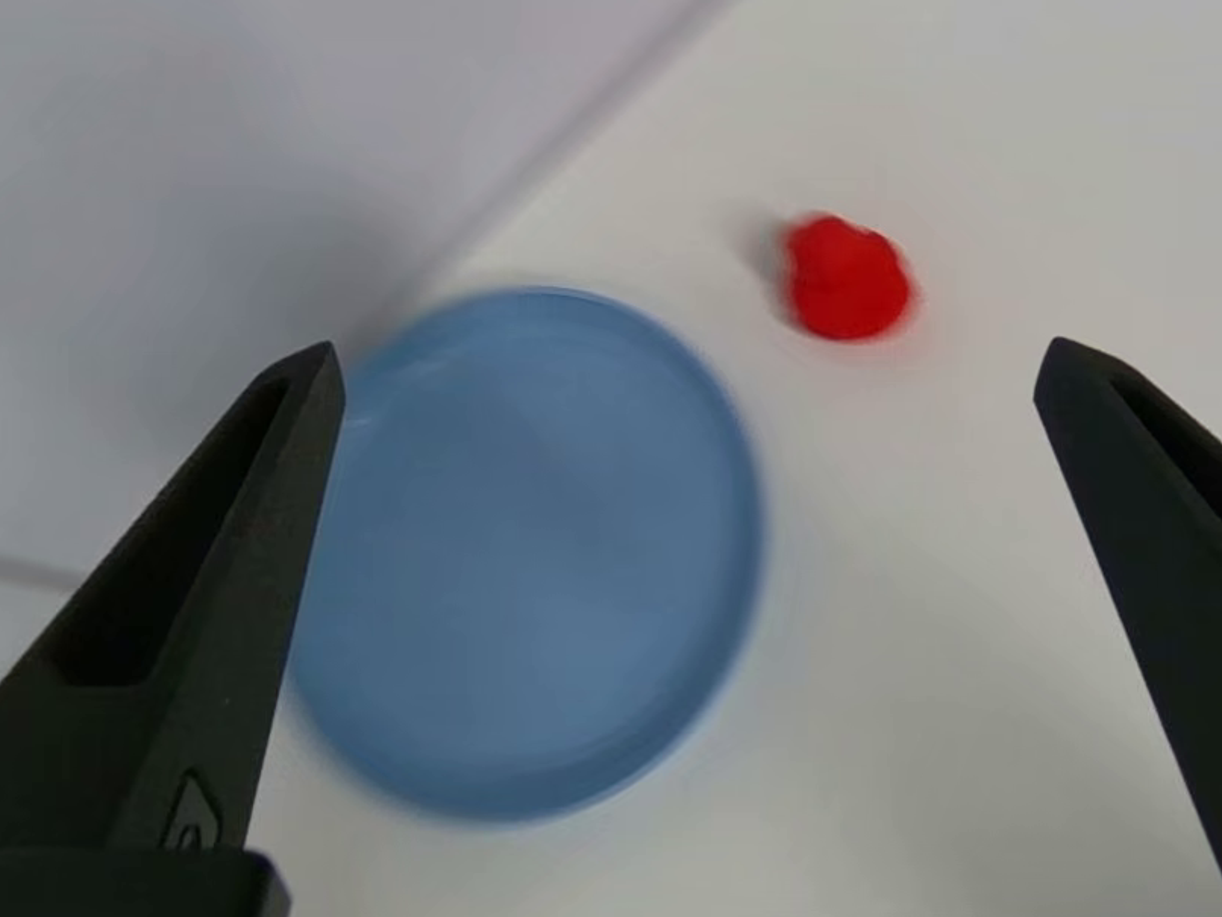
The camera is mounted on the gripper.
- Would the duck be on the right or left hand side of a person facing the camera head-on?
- left
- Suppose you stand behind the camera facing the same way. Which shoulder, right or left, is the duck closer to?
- right
